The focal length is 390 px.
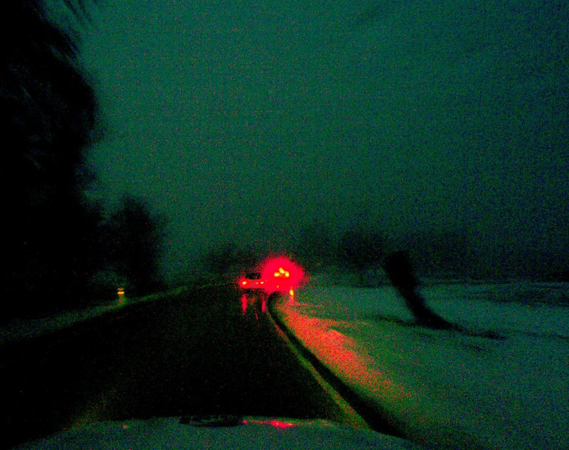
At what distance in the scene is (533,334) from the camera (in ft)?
31.0

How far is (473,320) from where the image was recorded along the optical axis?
1164cm

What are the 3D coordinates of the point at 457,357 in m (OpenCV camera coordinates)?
(2.77, 2.19, 6.98)

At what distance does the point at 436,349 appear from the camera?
7.55 m

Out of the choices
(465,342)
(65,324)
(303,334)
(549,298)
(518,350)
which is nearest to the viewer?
(518,350)

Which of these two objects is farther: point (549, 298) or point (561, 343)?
point (549, 298)

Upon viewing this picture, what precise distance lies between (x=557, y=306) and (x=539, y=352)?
935 cm

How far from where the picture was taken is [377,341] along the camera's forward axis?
7789 mm

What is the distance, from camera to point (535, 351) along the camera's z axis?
7.77 meters

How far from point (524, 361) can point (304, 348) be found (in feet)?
11.4

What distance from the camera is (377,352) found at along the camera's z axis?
6741 millimetres

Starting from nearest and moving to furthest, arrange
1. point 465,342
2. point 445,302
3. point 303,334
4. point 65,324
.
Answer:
point 465,342
point 303,334
point 65,324
point 445,302

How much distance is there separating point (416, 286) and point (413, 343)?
3155mm

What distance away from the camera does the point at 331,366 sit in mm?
6359

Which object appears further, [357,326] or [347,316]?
[347,316]

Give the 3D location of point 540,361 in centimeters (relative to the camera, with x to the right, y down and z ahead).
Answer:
(398, 220, 702)

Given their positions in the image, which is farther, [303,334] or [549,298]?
[549,298]

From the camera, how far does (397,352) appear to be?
22.6 feet

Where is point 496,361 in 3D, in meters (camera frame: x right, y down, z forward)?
(3.33, 2.22, 6.95)

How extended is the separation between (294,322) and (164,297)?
11286 mm

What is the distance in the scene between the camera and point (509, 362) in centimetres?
690

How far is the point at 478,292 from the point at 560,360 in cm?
1807

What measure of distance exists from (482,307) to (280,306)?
720 cm
